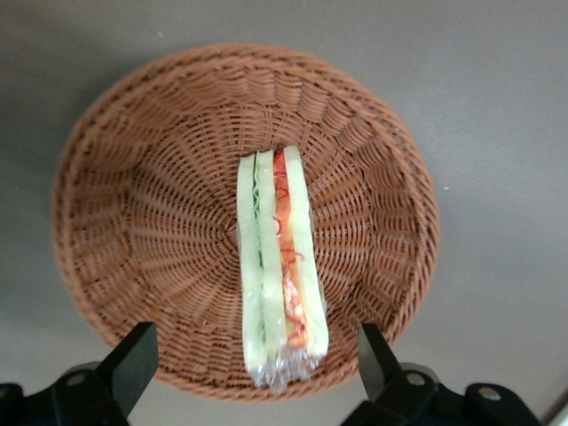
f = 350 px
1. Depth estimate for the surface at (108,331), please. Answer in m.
About 0.288 metres.
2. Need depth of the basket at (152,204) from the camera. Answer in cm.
It's roughly 29.2 centimetres from the lens.
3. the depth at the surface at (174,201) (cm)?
29.1 centimetres from the camera.
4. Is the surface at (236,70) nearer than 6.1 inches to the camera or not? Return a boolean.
False
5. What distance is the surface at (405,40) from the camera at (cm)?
About 26.2 centimetres.
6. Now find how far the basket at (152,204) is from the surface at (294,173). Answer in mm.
About 131 millimetres apart.
